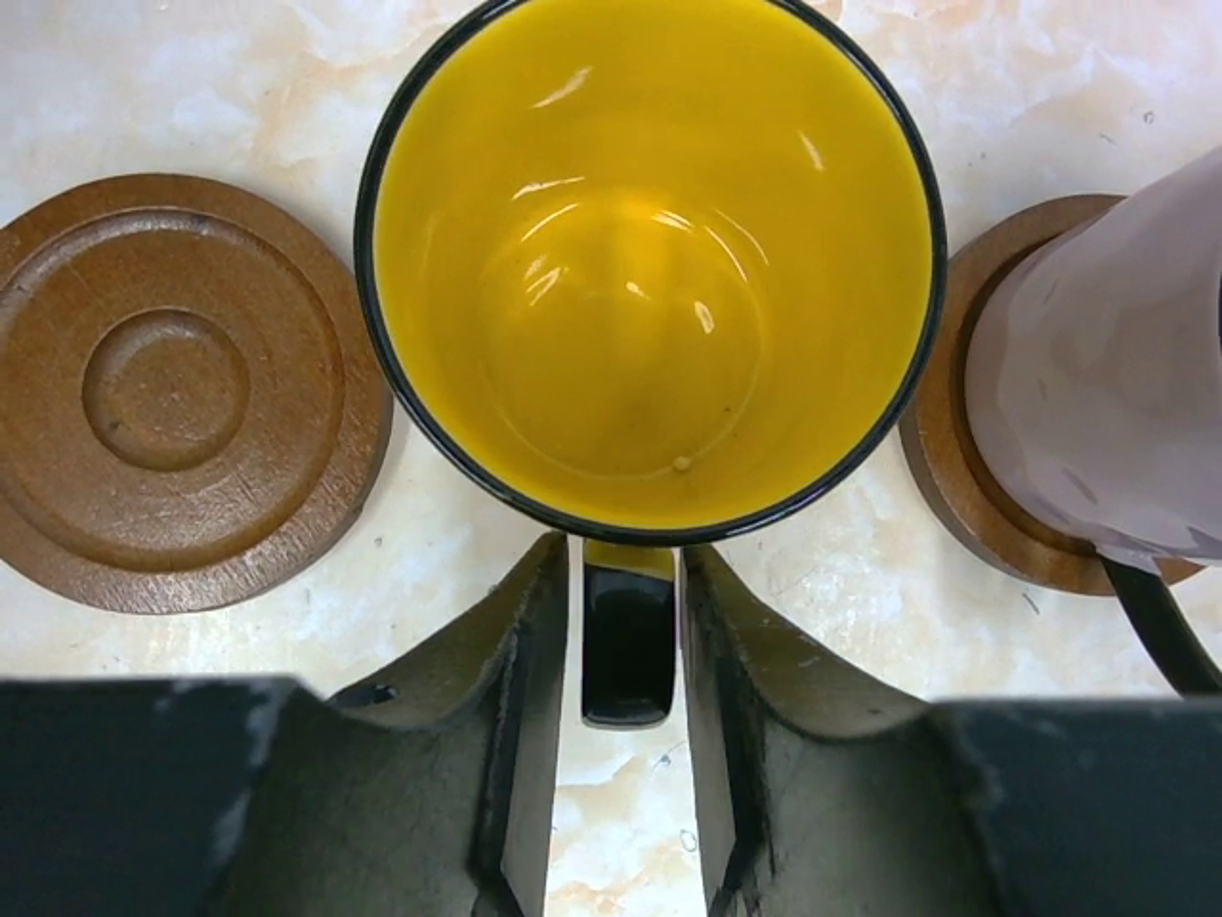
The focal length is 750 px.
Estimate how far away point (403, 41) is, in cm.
20.0
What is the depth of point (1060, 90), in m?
0.214
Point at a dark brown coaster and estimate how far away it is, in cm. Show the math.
Pixel: (197, 400)
Edges: (195, 178), (195, 610)
Size in pixels = 610 − 178 = 432 px
Physical size ≈ 10.7 cm
Depth = focal length × physical size ÷ size in pixels = 750 × 10.7 ÷ 432 = 18.6 cm
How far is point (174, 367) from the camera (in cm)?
18.8
